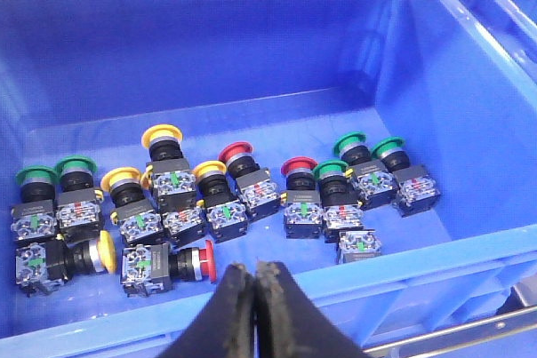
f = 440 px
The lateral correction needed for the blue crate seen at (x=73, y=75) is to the left.
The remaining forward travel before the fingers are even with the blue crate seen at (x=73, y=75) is 13.9 in.
